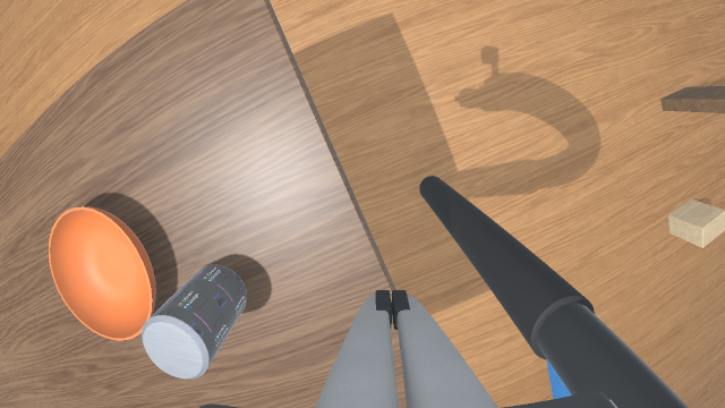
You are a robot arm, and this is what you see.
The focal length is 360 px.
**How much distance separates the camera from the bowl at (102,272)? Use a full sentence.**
Along the camera's viewing axis, the bowl at (102,272) is 372 mm out.

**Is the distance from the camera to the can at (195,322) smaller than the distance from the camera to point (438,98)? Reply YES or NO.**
YES

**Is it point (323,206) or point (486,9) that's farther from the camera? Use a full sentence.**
Depth comparison of point (323,206) and point (486,9): the farther is point (486,9).

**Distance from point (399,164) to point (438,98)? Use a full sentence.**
The segment joining point (438,98) and point (399,164) has a length of 273 mm.

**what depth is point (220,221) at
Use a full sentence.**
In this image, the depth of point (220,221) is roughly 360 mm.

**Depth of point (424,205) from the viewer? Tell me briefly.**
By my estimate, point (424,205) is 1289 mm from the camera.

